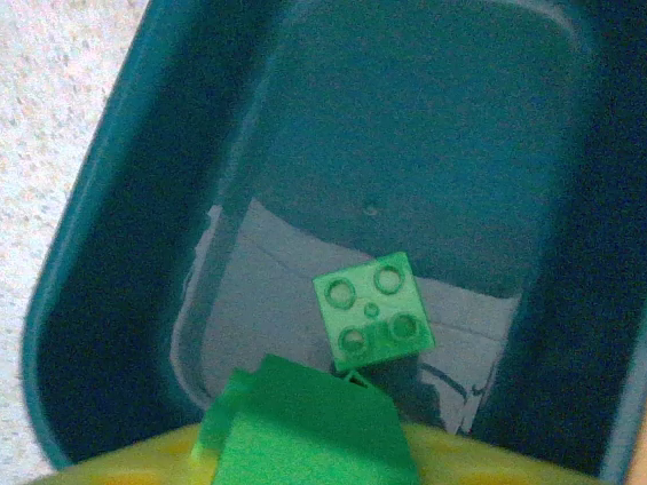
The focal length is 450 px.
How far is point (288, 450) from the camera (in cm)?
6.4
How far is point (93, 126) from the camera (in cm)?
22.2
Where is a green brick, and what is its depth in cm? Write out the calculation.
Position in the image: (375, 319)
Endpoints: (358, 265), (387, 361)
Apparent size = sqrt((387 - 358)**2 + (361 - 265)**2) = 100 px
Real size ~ 3.1 cm
Distance = focal length * real size / apparent size = 450 * 3.1 / 100 = 13.9 cm
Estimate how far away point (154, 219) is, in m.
0.171
